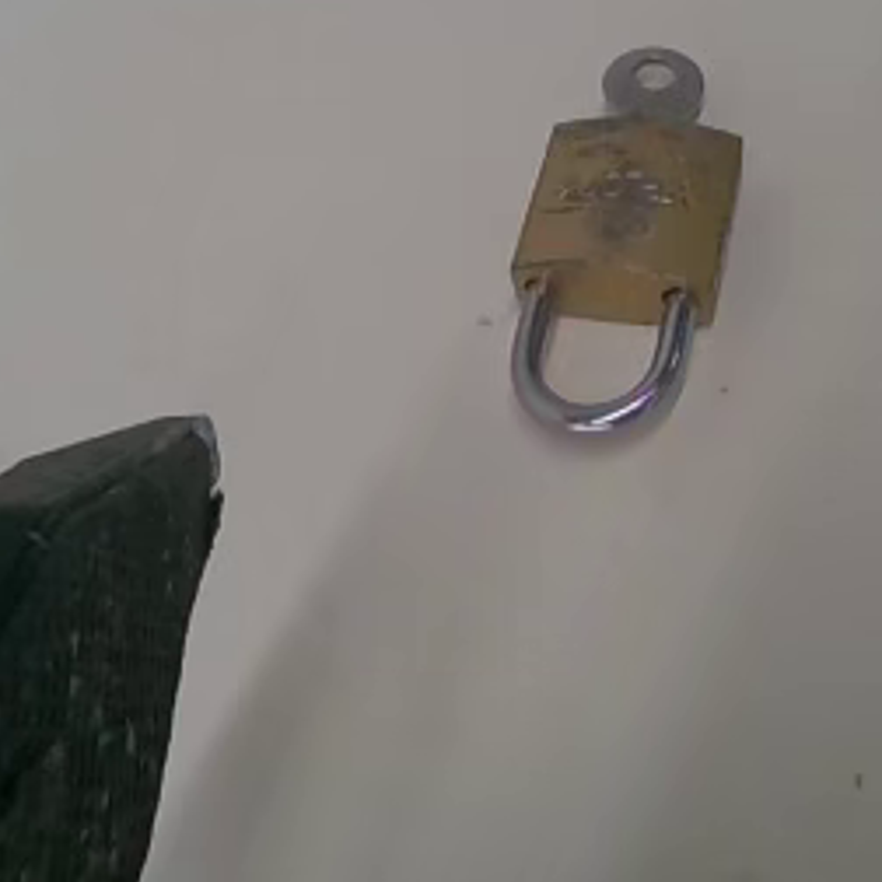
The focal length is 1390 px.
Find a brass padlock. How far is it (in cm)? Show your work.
Location: (624, 239)
Edges: (527, 218), (718, 265)
Apparent span = √((718 - 527)² + (265 - 218)²) = 197 px
Real span ≈ 2.2 cm
Depth = focal length · real span / apparent span = 1390 · 2.2 / 197 = 15.5 cm
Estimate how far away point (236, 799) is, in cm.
13.1
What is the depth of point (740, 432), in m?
0.14
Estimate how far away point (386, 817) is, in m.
0.13
